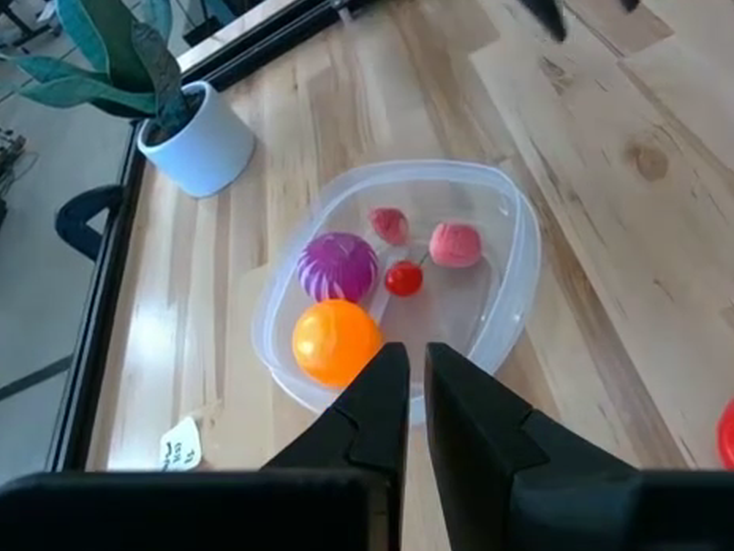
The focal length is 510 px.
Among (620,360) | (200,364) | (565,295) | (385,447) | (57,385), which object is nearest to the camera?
(385,447)

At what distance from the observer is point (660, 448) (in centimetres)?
22.5

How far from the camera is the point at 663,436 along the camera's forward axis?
0.23 m

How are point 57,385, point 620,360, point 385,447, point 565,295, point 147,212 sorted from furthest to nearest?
point 57,385, point 147,212, point 565,295, point 620,360, point 385,447

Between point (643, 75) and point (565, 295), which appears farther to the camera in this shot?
point (643, 75)

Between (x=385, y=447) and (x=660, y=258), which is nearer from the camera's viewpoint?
(x=385, y=447)

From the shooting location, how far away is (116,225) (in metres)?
0.57

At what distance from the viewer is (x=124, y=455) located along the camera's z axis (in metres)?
0.39

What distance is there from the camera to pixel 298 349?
1.015 ft

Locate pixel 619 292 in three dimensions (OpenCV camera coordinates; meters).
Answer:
(0.136, 0.009, 0.273)

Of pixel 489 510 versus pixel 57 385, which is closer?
pixel 489 510

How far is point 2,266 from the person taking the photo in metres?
2.95

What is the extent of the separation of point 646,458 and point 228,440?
0.25 meters

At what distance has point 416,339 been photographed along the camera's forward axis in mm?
318

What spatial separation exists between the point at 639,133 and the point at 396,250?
175mm

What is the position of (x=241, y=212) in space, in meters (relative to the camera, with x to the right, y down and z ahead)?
(-0.119, -0.059, 0.487)

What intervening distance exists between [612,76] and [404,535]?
1.080 ft

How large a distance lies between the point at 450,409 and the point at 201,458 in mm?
312

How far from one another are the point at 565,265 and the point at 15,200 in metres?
4.05

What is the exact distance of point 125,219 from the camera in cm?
57.6

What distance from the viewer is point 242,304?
1.363 feet

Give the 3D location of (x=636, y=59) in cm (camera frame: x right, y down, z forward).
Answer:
(19.0, -15.2, 35.6)

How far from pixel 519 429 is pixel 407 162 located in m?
0.36
